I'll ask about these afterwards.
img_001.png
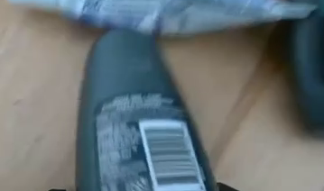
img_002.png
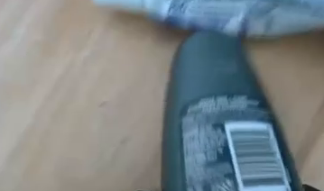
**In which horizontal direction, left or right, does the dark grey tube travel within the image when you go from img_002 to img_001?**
left

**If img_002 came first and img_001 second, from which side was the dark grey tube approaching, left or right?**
right

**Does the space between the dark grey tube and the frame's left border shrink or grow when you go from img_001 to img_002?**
grow

